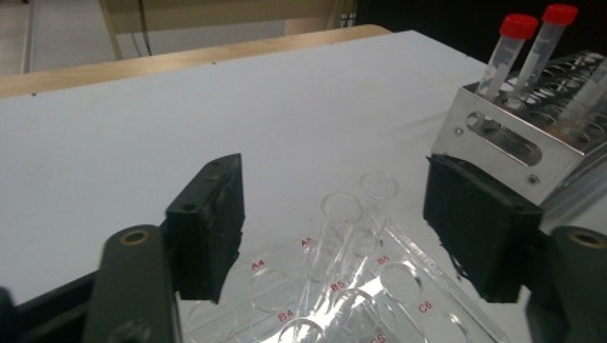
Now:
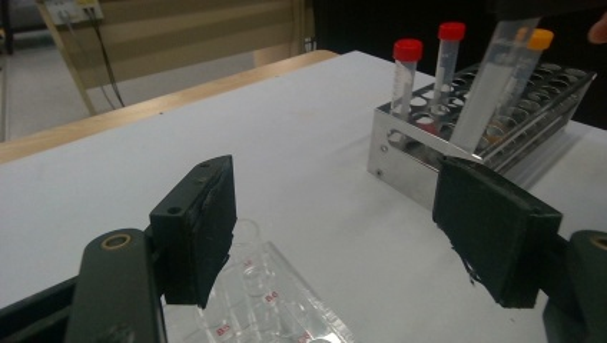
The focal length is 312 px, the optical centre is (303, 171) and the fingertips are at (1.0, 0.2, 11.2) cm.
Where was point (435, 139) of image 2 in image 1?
[528, 126]
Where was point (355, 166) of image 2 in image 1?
[418, 146]
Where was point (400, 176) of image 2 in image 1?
[473, 160]
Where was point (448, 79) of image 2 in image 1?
[540, 67]
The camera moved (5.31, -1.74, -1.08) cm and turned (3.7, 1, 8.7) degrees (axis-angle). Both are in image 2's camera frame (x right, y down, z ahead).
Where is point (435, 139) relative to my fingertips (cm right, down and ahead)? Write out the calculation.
Match in image 1: (528, 126)
Lens distortion: small
Corrected for the turn = (528, 126) rotated by (-3.7, -1, -8.7) degrees = (510, 114)
Parallax in x = 510 - 435 = 75 px
Pixels from centre = 510 - 303 = 207 px
Depth = (focal length * move right - pixels from centre * move ahead) / parallax = (312 * 5.31 - 207 * (-1.08)) / 75 = (1656.72 - (-223.56)) / 75 = 1880.28 / 75 = 25.1 cm
Right of the camera = (x - centre x) * depth / focal length = (435 - 303) * 25.1 / 312 = 10.6 cm
Down from the camera = (y - centre y) * depth / focal length = (139 - 171) * 25.1 / 312 = -2.6 cm
From the fingertips = (right, down, depth) - fingertips = (10.6, -2.6, 25.1) - (1.0, 0.2, 11.2) = (9.6, -2.8, 13.9) cm
If I closed now, would that point be between the fingertips? no
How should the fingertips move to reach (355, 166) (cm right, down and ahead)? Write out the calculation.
Match in image 1: (418, 146)
Lens distortion: small
Corrected for the turn = (418, 146) rotated by (-3.7, -1, -8.7) degrees = (408, 150)
Parallax in x = 408 - 355 = 53 px
Pixels from centre = 408 - 303 = 105 px
Depth = (focal length * move right - pixels from centre * move ahead) / parallax = (312 * 5.31 - 105 * (-1.08)) / 53 = (1656.72 - (-113.4)) / 53 = 1770.12 / 53 = 33.4 cm
Right of the camera = (x - centre x) * depth / focal length = (355 - 303) * 33.4 / 312 = 5.6 cm
Down from the camera = (y - centre y) * depth / focal length = (166 - 171) * 33.4 / 312 = -0.5 cm
From the fingertips = (right, down, depth) - fingertips = (5.6, -0.5, 33.4) - (1.0, 0.2, 11.2) = (4.6, -0.7, 22.2) cm
If I closed now, would that point be between the fingertips? no
